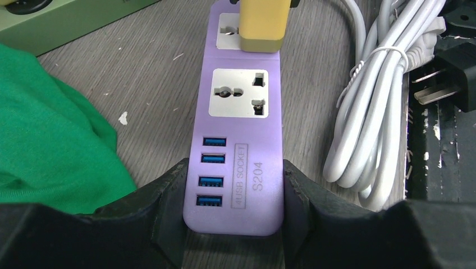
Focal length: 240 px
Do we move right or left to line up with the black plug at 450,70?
Relative to the gripper, the black plug at 450,70 is on the right.
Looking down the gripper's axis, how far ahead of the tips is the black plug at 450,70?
Depth-wise, along the approach, the black plug at 450,70 lies in front of the fingers by 0.044 meters.
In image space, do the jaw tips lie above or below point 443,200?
The jaw tips appear above point 443,200 in the image.
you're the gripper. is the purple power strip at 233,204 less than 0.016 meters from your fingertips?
No.
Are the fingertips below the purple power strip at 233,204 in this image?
No.
